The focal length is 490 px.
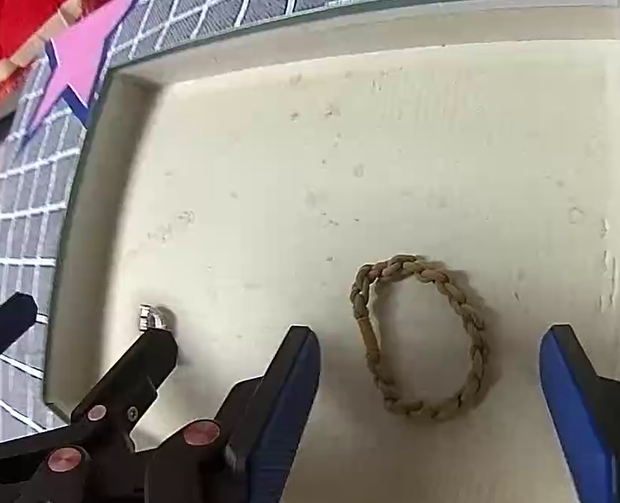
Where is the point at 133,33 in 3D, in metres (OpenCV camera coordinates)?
(-0.149, -0.166, 0.347)

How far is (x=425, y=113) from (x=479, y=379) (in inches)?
4.14

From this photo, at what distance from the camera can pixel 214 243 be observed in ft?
0.774

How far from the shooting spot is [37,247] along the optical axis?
14.17 inches

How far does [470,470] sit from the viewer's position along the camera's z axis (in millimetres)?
153

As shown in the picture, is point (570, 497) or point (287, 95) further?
point (287, 95)

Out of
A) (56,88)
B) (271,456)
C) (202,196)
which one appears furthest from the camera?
(56,88)

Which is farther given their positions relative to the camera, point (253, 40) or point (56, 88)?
point (56, 88)

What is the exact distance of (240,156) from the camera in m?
0.238

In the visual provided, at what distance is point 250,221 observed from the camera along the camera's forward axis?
225mm

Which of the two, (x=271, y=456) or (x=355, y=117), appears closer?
(x=271, y=456)

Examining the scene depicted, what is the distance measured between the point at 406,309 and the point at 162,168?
0.556ft

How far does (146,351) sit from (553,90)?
0.584 feet

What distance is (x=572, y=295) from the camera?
5.72 inches

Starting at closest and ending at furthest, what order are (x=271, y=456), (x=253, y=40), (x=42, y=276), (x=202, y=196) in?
(x=271, y=456) → (x=253, y=40) → (x=202, y=196) → (x=42, y=276)

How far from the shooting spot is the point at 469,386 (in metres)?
0.156

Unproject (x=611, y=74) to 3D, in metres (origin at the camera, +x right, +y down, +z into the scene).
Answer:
(0.109, -0.066, 0.148)

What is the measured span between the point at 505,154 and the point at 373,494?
5.45 inches

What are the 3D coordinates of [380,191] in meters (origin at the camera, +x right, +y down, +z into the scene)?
(0.028, -0.024, 0.191)

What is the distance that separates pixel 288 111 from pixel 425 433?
0.154 meters

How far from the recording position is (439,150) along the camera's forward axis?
18.1cm

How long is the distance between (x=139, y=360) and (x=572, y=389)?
13.7cm

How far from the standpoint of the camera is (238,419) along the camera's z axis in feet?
0.292
